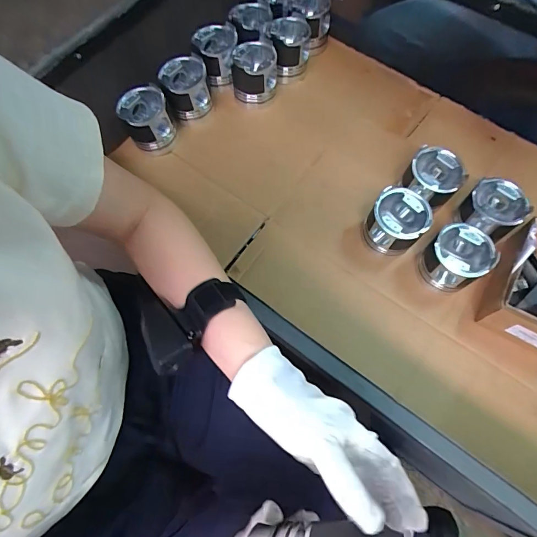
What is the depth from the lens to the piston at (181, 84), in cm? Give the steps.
Opposite edges: (178, 57), (191, 119)
Physical span across the view: about 13.8 cm
Span in the image = sqrt((191 - 178)^2 + (119 - 57)^2) = 63 px
Focal length: about 370 px
Depth = focal length * physical span / span in the image = 370 * 13.8 / 63 = 81.0 cm
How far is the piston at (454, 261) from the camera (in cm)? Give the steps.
Opposite edges: (421, 275), (489, 237)
Physical span across the view: about 13.8 cm
Span in the image = sqrt((489 - 421)^2 + (275 - 237)^2) = 78 px
Depth = focal length * physical span / span in the image = 370 * 13.8 / 78 = 65.5 cm
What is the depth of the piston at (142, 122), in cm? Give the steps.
Opposite edges: (135, 87), (158, 151)
Physical span across the view: about 14.2 cm
Span in the image = sqrt((158 - 135)^2 + (151 - 87)^2) = 68 px
Depth = focal length * physical span / span in the image = 370 * 14.2 / 68 = 77.3 cm
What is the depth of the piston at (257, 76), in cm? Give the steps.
Opposite edges: (254, 41), (254, 103)
Physical span across the view: about 13.6 cm
Span in the image = 103 - 41 = 62 px
Depth = focal length * physical span / span in the image = 370 * 13.6 / 62 = 81.2 cm
